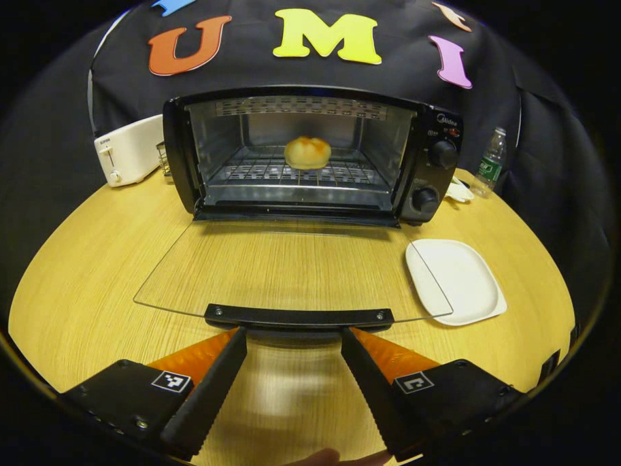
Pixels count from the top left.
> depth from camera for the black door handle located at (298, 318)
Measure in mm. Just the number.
144
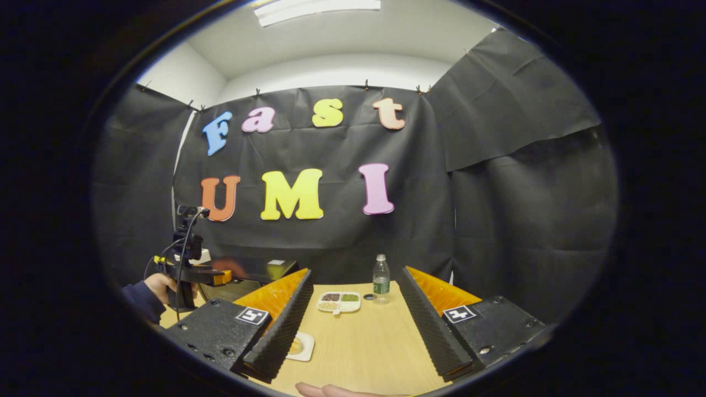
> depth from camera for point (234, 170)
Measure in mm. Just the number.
855
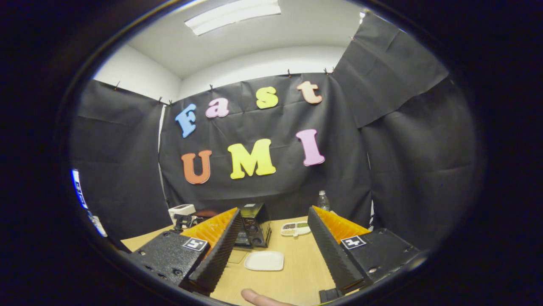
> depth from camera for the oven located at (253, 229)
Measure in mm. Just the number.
445
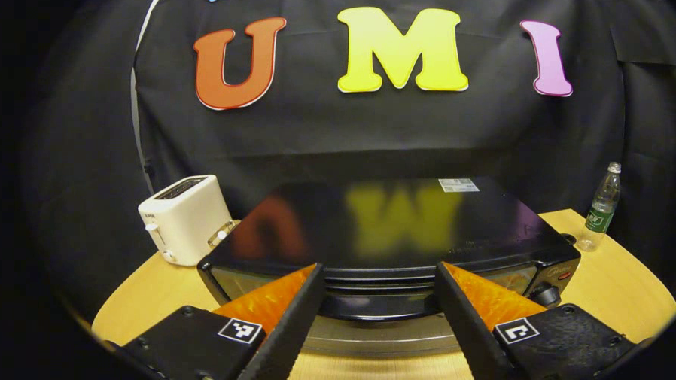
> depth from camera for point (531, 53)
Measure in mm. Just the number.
411
